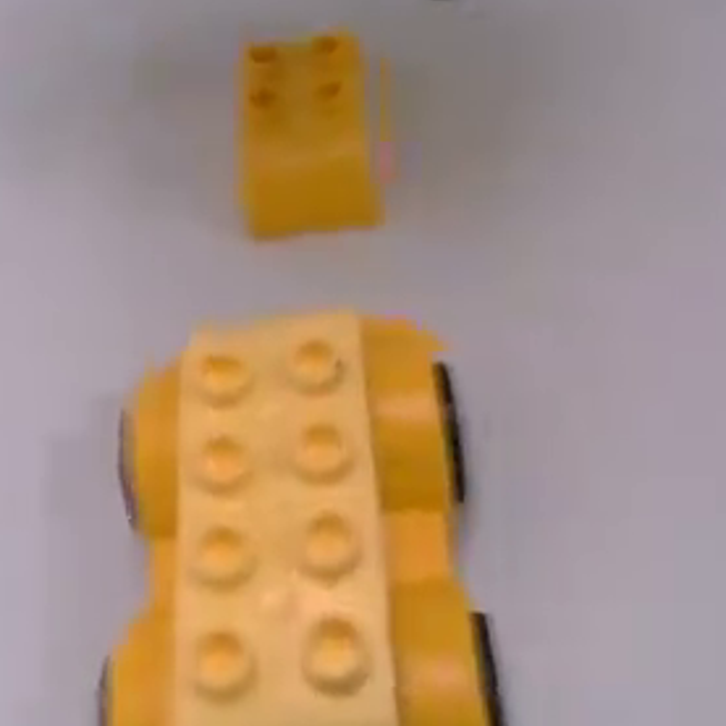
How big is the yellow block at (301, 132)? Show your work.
True size ≈ 4.8 cm
Opposite edges: (292, 41), (312, 229)
Size in the image = √((312 − 292)² + (229 − 41)²) = 189 px
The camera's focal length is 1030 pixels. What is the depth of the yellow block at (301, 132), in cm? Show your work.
Depth = focal length × true size ÷ size in the image = 1030 × 4.8 ÷ 189 = 26.2 cm
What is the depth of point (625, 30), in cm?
27.4
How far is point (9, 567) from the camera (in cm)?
20.4
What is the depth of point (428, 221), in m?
0.243
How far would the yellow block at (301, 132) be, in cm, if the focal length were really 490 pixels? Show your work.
Depth = focal length × true size ÷ size in the image = 490 × 4.8 ÷ 189 = 12.4 cm
